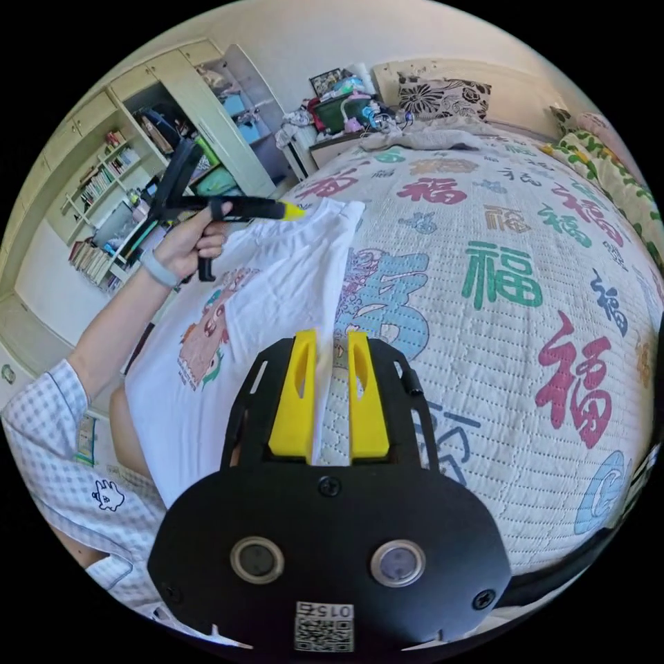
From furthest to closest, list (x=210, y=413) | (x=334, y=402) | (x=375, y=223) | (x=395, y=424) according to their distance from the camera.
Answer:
(x=375, y=223) → (x=210, y=413) → (x=334, y=402) → (x=395, y=424)

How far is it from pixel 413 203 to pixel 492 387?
30.2 cm

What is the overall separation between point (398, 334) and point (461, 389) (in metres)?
0.07

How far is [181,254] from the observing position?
0.19 metres

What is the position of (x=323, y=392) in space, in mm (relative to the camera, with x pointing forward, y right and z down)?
(169, -9, 49)

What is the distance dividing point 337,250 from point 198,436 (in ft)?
1.05

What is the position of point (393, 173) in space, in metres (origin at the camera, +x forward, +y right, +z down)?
(0.366, 0.148, -0.403)

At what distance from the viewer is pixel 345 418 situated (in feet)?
0.51

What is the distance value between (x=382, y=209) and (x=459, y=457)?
13.99 inches

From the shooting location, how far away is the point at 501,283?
5.89 inches

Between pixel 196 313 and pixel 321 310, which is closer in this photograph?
pixel 321 310

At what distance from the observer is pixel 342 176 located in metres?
0.46

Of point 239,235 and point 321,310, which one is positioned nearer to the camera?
point 321,310

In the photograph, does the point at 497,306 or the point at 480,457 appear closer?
the point at 480,457

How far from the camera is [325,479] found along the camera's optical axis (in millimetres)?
47

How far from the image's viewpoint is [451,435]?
4.63 inches

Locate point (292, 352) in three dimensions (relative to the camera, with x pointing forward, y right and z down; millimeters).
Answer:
(98, -21, 8)

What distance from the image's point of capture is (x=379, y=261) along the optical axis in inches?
8.94

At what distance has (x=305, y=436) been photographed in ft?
0.21

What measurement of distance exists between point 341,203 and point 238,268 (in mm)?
242

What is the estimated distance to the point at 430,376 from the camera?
0.14 m

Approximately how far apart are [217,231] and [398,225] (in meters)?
0.25

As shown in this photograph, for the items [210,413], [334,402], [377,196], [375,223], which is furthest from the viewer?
[377,196]
